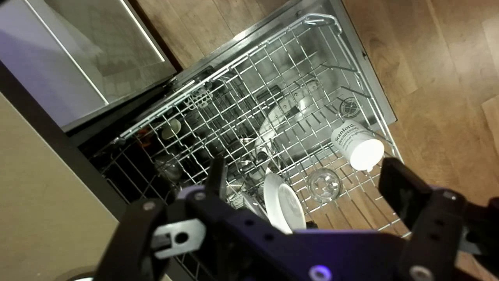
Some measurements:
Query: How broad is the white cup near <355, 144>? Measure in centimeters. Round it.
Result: 8 cm
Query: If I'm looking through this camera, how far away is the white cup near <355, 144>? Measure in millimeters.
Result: 621 mm
